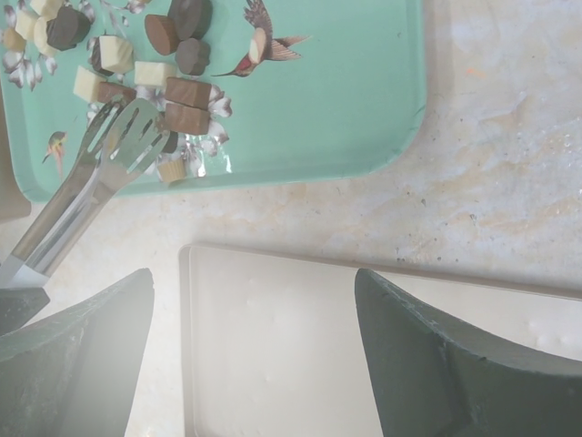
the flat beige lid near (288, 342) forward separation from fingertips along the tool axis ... 4.7 centimeters
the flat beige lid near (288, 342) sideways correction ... 2.3 centimeters right
